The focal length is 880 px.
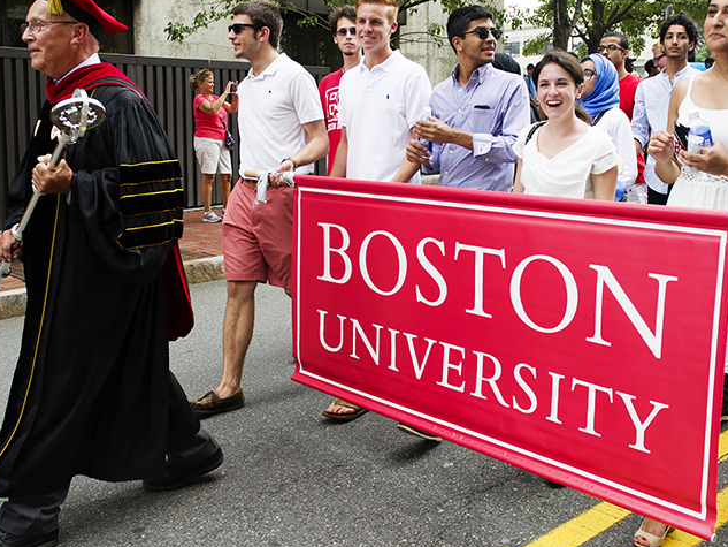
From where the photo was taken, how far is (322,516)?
11.2ft

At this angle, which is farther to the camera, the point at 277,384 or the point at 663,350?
the point at 277,384

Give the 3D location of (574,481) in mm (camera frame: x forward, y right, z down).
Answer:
(2828, 681, 673)

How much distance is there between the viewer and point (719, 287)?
2.37 meters

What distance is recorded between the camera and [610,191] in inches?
146

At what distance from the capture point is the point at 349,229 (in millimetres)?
3601

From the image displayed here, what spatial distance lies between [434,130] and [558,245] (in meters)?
1.55

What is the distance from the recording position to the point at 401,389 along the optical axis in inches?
136

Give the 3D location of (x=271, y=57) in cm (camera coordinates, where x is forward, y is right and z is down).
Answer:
(495, -51, -121)

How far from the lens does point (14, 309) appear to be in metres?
7.00

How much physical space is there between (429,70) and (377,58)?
15.4 metres

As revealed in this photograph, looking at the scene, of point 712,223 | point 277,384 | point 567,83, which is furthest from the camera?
point 277,384

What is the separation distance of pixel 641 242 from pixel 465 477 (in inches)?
62.4

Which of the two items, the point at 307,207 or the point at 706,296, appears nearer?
the point at 706,296

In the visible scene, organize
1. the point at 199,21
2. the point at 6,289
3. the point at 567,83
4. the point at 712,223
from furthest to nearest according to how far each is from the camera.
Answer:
1. the point at 199,21
2. the point at 6,289
3. the point at 567,83
4. the point at 712,223

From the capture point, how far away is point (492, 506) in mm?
3477

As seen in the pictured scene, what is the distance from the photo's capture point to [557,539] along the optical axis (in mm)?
3209

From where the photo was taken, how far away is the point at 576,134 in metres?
3.79

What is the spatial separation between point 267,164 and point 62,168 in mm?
1957

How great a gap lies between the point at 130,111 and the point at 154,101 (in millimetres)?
8819

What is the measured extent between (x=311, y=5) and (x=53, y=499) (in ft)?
49.4

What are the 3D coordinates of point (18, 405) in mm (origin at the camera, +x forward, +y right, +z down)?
(3234, -1214, 465)

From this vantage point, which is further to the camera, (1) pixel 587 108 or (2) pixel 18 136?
(2) pixel 18 136
